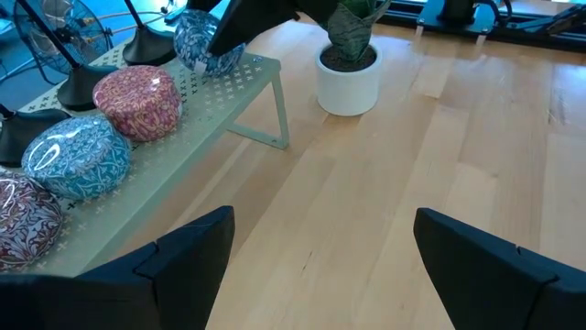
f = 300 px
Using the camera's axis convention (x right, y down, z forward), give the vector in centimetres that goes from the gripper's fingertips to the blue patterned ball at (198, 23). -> (-9.7, -14.8, 15.2)
